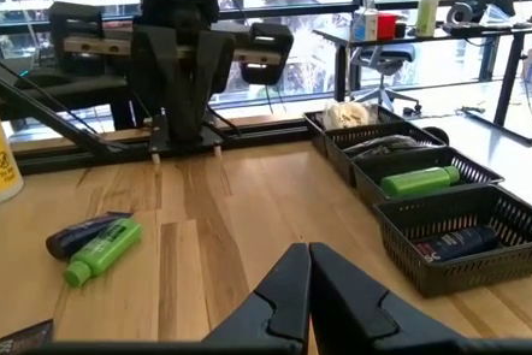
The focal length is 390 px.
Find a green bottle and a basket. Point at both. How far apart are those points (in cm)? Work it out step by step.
Green bottle: pixel (108, 244), depth ≈ 42.1 cm
Basket: pixel (417, 218), depth ≈ 43.8 cm
Offset across the image ≈ 34.0 cm
Depth offset = 43.8 - 42.1 = 1.7 cm
Straight-line distance = sqrt(offset across the image^2 + depth offset^2) = sqrt(34.0^2 + 1.7^2) = 34.0 cm
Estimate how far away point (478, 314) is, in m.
0.347
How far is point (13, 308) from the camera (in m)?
0.372
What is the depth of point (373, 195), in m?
0.475
